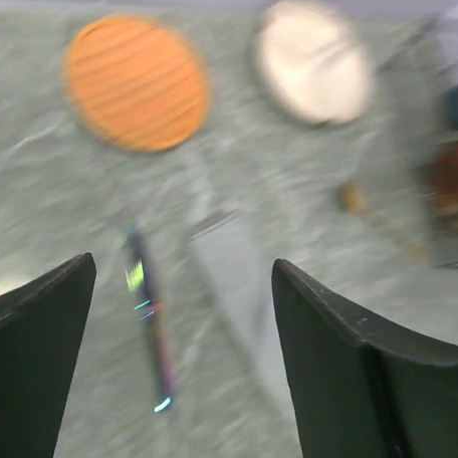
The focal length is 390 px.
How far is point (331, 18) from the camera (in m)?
0.636
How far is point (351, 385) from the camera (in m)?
0.073
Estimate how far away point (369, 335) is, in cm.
7.7
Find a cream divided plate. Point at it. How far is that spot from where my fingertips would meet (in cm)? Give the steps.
Where the fingertips would meet: at (181, 266), depth: about 14.9 cm
Cream divided plate: at (313, 66), depth: about 60.8 cm
Forward = object depth - fingertip depth = 60.8 - 14.9 = 45.9 cm
Right of the fingertips: about 18.7 cm
Down from the fingertips: about -25.5 cm
Straight-line distance = sqrt(forward^2 + right^2 + down^2) = sqrt(45.9^2 + 18.7^2 + (-25.5)^2) = 55.7 cm
